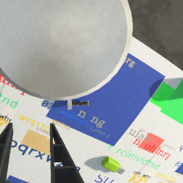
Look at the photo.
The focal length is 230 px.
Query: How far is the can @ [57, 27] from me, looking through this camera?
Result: 10 centimetres
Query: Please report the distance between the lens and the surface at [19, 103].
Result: 23 centimetres
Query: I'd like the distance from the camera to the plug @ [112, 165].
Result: 28 centimetres
